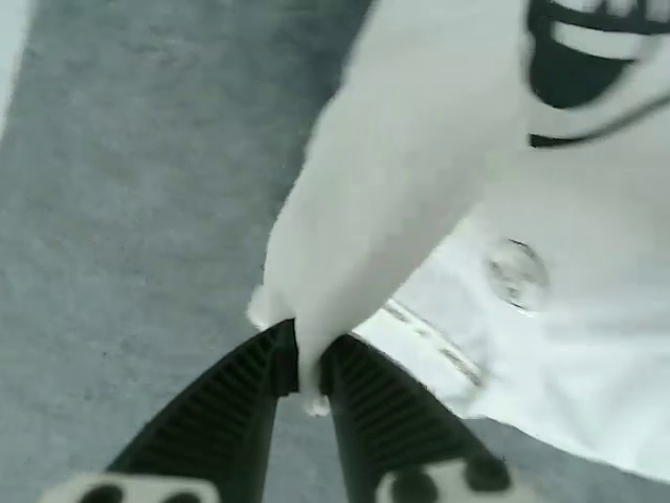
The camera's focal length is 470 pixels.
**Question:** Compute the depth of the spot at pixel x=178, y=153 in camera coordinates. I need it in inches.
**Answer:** 10

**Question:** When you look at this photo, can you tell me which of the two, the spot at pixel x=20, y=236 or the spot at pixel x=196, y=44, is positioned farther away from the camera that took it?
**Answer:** spot at pixel x=20, y=236

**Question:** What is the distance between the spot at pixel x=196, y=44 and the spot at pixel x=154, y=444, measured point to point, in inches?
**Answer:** 9

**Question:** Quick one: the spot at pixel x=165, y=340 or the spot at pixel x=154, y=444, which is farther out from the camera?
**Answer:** spot at pixel x=165, y=340

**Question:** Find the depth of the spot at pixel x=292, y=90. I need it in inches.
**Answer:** 9

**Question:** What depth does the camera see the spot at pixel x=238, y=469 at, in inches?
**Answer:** 3

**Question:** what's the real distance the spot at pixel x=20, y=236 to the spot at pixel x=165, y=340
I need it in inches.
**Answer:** 5

